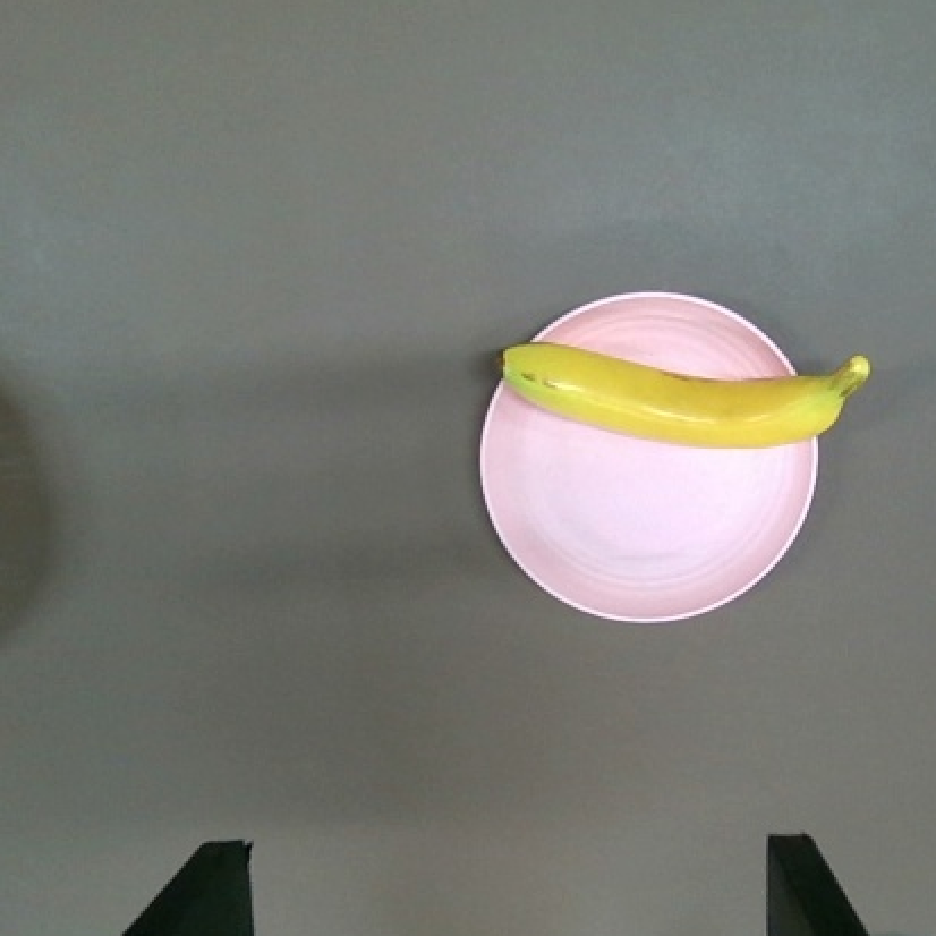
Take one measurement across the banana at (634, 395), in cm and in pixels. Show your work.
Actual size ≈ 17.4 cm
Edge pixels: (516, 390), (842, 404)
Size in the image = √((842 - 516)² + (404 - 390)²) = 326 px
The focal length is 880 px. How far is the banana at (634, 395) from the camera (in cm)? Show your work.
Depth = focal length · actual size / size in the image = 880 · 17.4 / 326 = 47.0 cm
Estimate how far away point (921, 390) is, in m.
0.523
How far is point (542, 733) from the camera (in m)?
0.592
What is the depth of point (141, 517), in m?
0.556
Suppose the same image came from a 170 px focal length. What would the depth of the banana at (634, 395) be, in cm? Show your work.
Depth = focal length · actual size / size in the image = 170 · 17.4 / 326 = 9.1 cm
